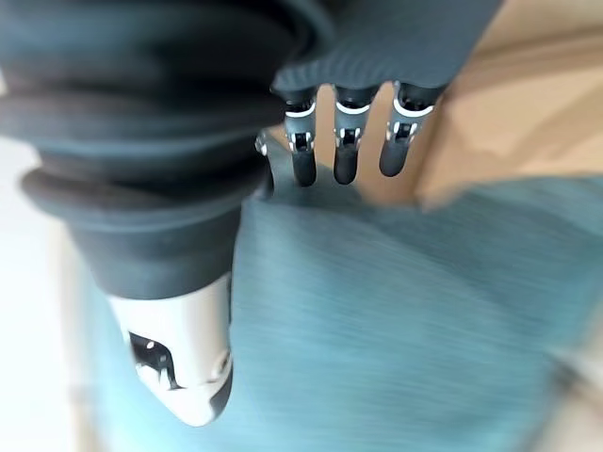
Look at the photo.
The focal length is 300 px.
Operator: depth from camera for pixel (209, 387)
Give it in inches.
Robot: 3.0 in
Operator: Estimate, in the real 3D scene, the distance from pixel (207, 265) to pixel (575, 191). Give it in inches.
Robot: 8.1 in
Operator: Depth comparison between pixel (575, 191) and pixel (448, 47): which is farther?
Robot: pixel (575, 191)
